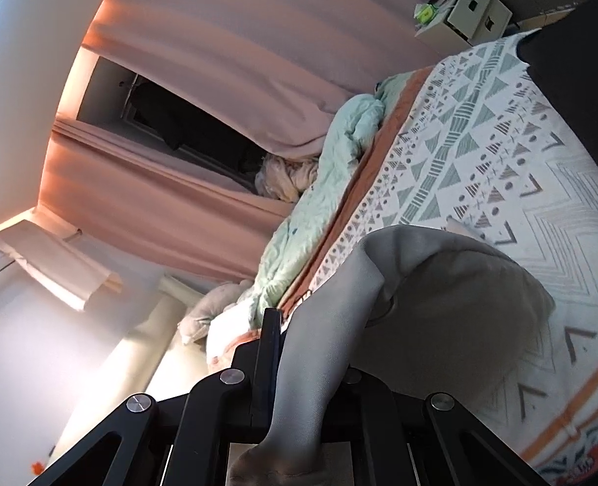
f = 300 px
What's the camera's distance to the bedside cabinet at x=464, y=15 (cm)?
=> Somewhere near 95.9 cm.
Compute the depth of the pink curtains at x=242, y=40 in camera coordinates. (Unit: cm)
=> Its depth is about 139.7 cm.
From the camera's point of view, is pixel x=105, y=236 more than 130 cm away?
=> Yep
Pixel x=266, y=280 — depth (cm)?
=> 155.0 cm, roughly.
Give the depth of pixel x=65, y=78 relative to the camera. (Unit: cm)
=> Close to 131.9 cm.
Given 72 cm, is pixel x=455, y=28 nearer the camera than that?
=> Nope
